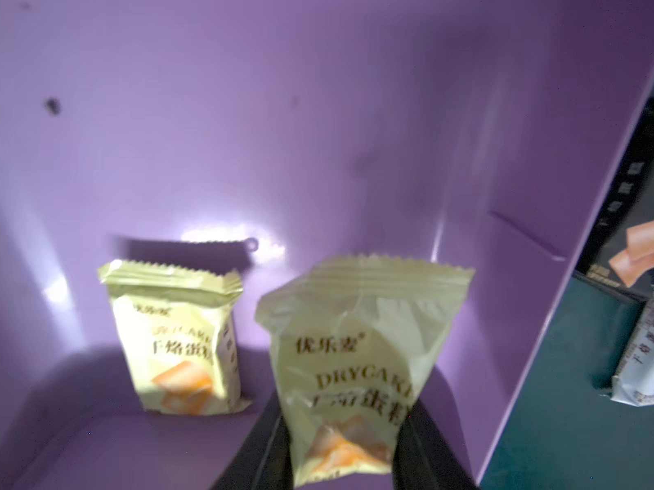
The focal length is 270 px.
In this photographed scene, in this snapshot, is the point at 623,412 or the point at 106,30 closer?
the point at 106,30

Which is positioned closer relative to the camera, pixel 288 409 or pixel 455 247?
pixel 288 409

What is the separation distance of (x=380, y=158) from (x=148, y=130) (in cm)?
9.6

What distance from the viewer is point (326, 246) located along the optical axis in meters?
0.132

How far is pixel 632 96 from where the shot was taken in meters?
0.071

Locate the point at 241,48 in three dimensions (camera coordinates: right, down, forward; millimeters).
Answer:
(-32, -70, 104)

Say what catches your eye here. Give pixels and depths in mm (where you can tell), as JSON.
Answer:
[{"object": "purple drawer", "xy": [233, 127], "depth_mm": 113}, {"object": "pale yellow cookie packet", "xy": [356, 365]}]

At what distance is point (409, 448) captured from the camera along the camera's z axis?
65 millimetres

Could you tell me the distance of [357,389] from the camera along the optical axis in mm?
70

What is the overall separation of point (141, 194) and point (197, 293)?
0.153 ft

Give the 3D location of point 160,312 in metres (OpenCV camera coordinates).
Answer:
(-0.070, 0.026, 0.117)

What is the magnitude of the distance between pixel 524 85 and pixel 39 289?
0.751 ft

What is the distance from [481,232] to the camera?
4.94 inches

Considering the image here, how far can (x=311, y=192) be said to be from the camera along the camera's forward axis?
123 millimetres

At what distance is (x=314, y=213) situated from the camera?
4.98 inches

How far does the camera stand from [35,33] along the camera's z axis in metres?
0.099

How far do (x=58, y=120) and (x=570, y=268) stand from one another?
0.624ft

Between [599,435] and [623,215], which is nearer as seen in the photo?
[623,215]
